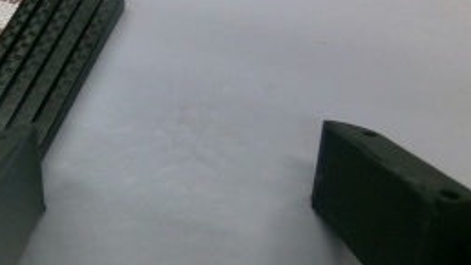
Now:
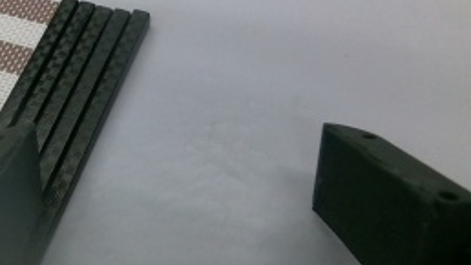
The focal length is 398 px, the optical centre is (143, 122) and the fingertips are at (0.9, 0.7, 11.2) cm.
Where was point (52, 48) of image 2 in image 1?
[21, 28]
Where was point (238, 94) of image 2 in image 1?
[212, 79]
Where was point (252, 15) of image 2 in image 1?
[231, 2]
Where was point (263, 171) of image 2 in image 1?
[234, 157]
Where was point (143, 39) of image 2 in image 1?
[117, 21]
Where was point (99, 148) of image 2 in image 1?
[65, 129]
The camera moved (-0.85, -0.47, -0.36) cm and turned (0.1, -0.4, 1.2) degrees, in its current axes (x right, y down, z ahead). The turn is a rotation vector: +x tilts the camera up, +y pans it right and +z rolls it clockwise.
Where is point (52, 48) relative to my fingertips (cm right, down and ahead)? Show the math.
Match in image 1: (21, 28)
Lens distortion: small
Corrected for the turn = (21, 28) rotated by (-0.1, 0.4, -1.2) degrees = (22, 31)
Parallax in x = 22 - 52 = -30 px
Pixels from centre = 22 - 143 = -121 px
Depth = (focal length × move right - pixels from centre × move ahead) / parallax = (398 × (-0.85) - (-121) × (-0.36)) / (-30) = (-338.3 - 43.56) / (-30) = -381.86 / (-30) = 12.7 cm
Right of the camera = (x - centre x) × depth / focal length = (52 - 143) × 12.7 / 398 = -2.9 cm
Down from the camera = (y - centre y) × depth / focal length = (48 - 122) × 12.7 / 398 = -2.4 cm
From the fingertips = (right, down, depth) - fingertips = (-2.9, -2.4, 12.7) - (0.9, 0.7, 11.2) = (-3.8, -3.1, 1.5) cm
Between the fingers? no
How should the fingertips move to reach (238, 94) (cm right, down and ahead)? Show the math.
Match in image 1: (212, 79)
Lens distortion: small
Corrected for the turn = (212, 79) rotated by (-0.1, 0.4, -1.2) degrees = (214, 78)
Parallax in x = 214 - 238 = -24 px
Pixels from centre = 214 - 143 = 71 px
Depth = (focal length × move right - pixels from centre × move ahead) / parallax = (398 × (-0.85) - 71 × (-0.36)) / (-24) = (-338.3 - (-25.56)) / (-24) = -312.74 / (-24) = 13.0 cm
Right of the camera = (x - centre x) × depth / focal length = (238 - 143) × 13.0 / 398 = 3.1 cm
Down from the camera = (y - centre y) × depth / focal length = (94 - 122) × 13.0 / 398 = -0.9 cm
From the fingertips = (right, down, depth) - fingertips = (3.1, -0.9, 13.0) - (0.9, 0.7, 11.2) = (2.2, -1.6, 1.8) cm
Between the fingers? no
